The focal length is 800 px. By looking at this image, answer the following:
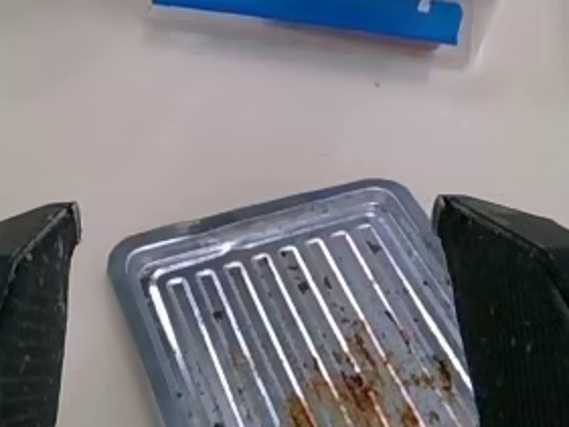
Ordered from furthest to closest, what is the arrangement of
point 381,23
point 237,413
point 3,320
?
1. point 381,23
2. point 237,413
3. point 3,320

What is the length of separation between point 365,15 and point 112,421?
21.9cm

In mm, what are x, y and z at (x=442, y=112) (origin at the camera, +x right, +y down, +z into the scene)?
(77, -51, 403)

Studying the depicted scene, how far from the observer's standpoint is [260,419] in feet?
0.969

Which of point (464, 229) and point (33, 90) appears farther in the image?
point (33, 90)

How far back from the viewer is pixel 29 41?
407mm

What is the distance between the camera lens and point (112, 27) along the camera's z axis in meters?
0.419

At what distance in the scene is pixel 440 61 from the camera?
0.425m

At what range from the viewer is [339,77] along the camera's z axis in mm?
410

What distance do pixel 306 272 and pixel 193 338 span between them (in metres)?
0.055

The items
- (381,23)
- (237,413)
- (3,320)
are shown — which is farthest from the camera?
(381,23)

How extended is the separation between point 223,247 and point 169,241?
2.3 cm

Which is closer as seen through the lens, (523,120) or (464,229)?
(464,229)

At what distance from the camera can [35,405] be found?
7.9 centimetres

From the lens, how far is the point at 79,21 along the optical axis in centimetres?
42.0

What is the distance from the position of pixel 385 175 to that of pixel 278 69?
3.31 inches

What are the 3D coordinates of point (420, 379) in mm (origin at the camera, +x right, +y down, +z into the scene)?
(50, 61, 309)

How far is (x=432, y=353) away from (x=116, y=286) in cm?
12.5

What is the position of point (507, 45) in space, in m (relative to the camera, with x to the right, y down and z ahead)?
(0.119, -0.091, 0.437)

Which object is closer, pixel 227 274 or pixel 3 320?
pixel 3 320

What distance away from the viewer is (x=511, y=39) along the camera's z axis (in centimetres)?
44.1

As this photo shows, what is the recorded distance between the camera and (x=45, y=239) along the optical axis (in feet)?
0.277

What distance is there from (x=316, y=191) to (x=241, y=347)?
0.265ft
